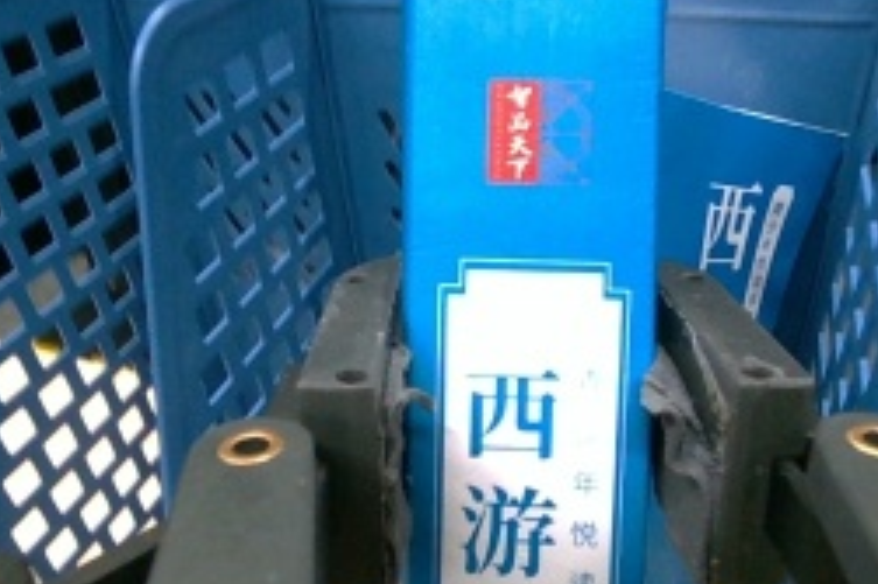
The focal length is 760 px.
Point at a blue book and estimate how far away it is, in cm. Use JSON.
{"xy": [533, 26], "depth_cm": 8.6}
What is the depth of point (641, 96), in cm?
8.6
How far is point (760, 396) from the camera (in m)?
0.072
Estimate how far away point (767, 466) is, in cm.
7.4
